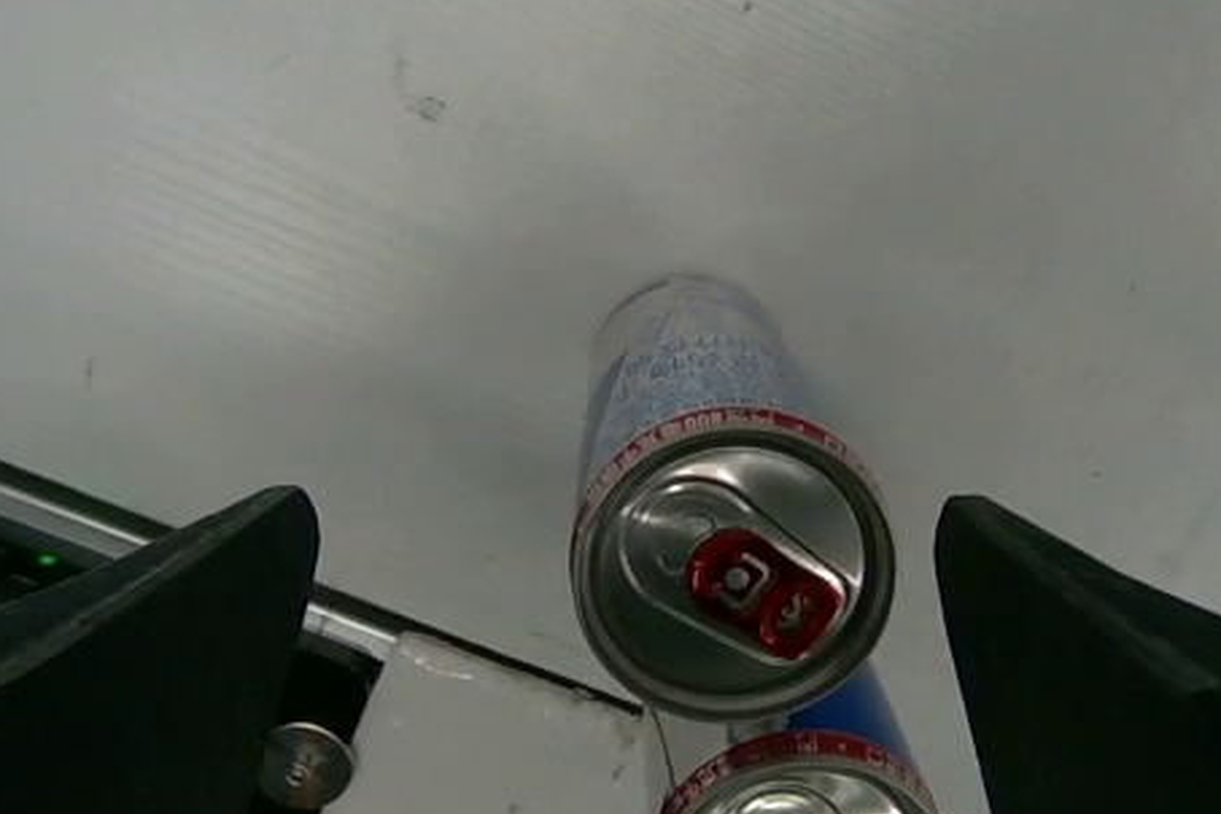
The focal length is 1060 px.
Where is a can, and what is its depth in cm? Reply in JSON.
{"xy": [731, 532], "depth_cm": 15.8}
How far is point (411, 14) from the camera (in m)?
0.258
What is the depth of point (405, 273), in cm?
27.6
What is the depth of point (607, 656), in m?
0.163
